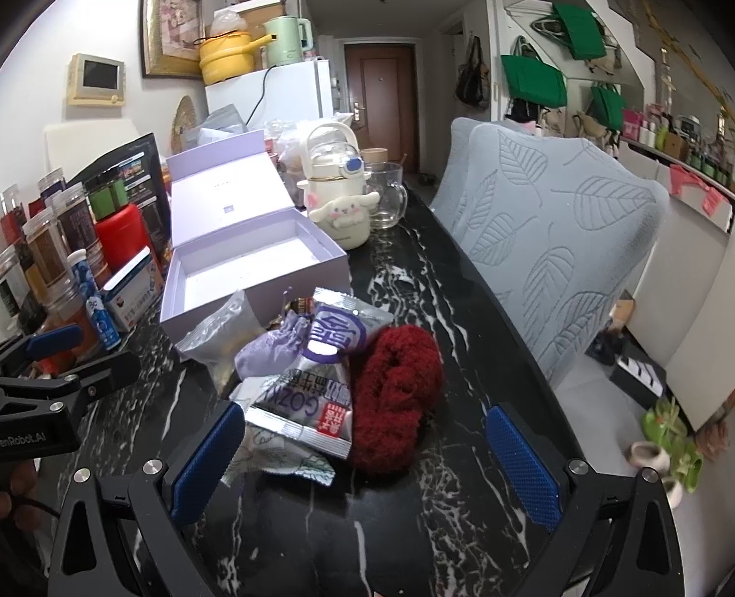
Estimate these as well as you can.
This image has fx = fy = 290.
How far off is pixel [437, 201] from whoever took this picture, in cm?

101.7 cm

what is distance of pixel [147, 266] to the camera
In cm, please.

37.3 cm

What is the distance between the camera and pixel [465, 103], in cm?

182.4 cm

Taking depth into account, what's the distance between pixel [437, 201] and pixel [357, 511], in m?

1.026 m

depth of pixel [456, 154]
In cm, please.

92.7 cm

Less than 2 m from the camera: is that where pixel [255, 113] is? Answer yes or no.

yes

